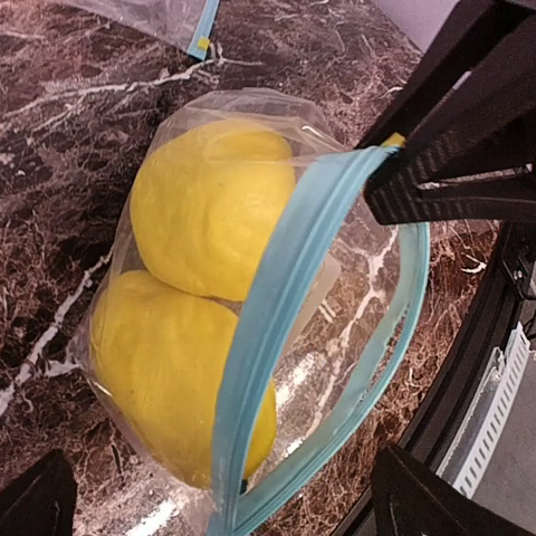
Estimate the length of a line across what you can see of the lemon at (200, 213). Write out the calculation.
Real size ~ 7.1 cm
Edges: (170, 283), (243, 119)
Apparent size = sqrt((243 - 170)**2 + (283 - 119)**2) = 180 px
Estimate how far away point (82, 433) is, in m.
0.18
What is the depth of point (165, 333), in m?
0.13
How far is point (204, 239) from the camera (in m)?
0.13
